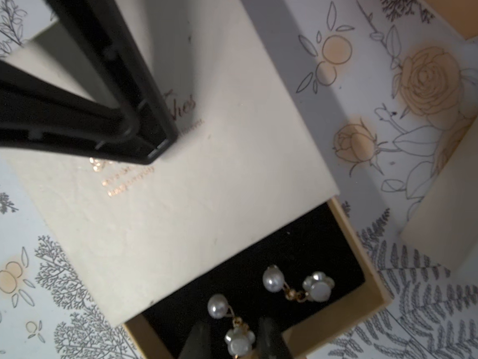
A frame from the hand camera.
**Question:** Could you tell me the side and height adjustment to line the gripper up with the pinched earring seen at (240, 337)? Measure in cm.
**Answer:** right 0.3, then down 1.5

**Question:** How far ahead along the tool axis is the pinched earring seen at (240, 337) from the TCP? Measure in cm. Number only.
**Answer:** 1.0

